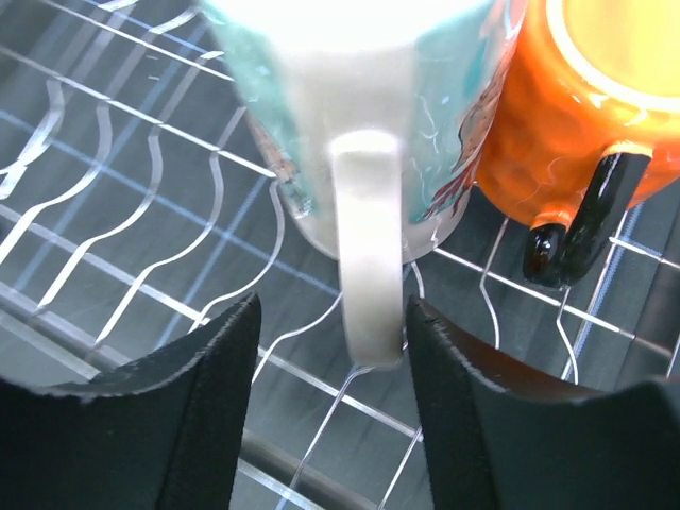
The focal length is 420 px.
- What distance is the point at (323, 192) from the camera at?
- about 13.1 centimetres
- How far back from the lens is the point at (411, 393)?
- about 23.3 centimetres
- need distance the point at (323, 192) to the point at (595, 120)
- about 8.7 centimetres
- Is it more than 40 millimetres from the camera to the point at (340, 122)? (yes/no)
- yes
